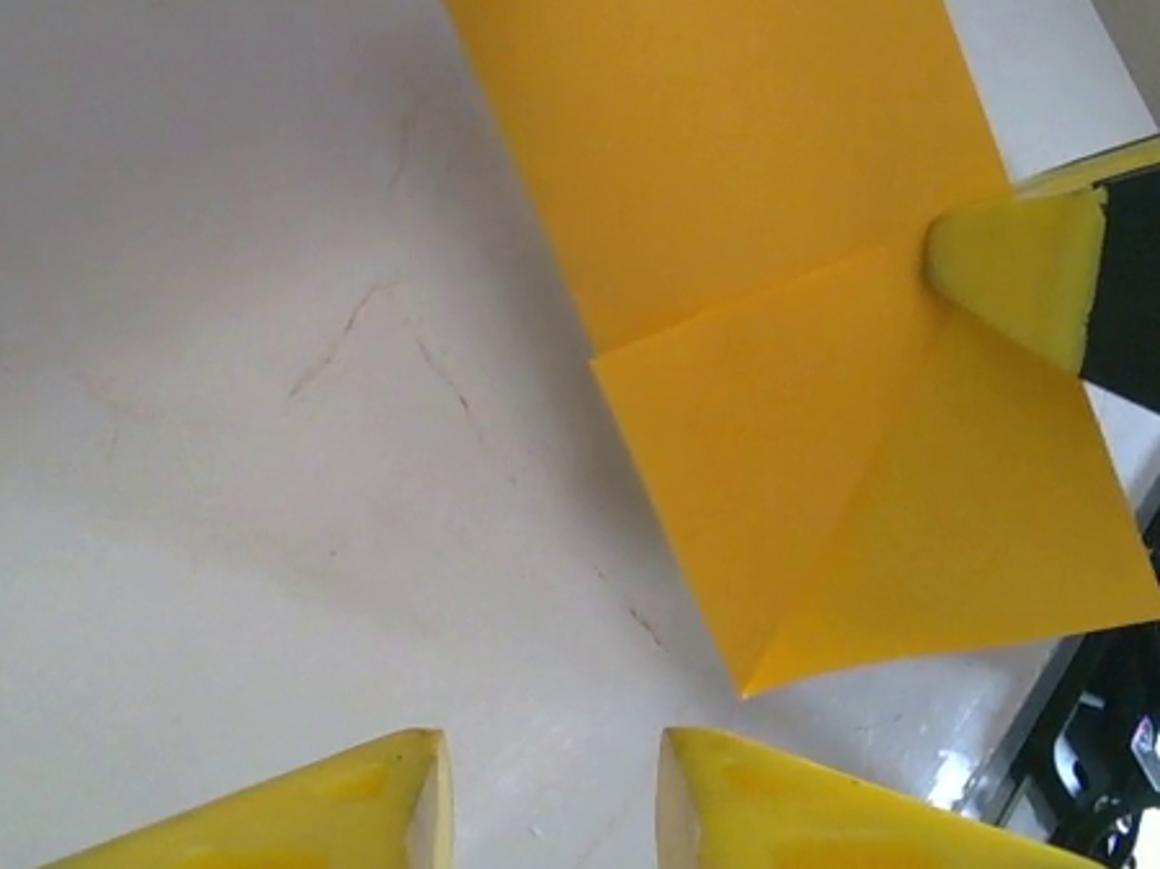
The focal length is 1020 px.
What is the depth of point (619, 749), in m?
0.256
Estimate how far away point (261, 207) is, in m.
0.237
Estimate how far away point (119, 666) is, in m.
0.198
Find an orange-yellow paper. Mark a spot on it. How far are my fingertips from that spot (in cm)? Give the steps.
Where the fingertips would meet: pixel (554, 780), depth ≈ 9.4 cm
Orange-yellow paper: pixel (705, 29), depth ≈ 21.0 cm
Ahead = object depth − fingertip depth = 21.0 − 9.4 = 11.6 cm
Right of the fingertips ≈ 3.3 cm
Down from the fingertips ≈ -11.3 cm
Total distance = √(ahead² + right² + down²) = √(11.6² + 3.3² + (-11.3)²) = 16.5 cm
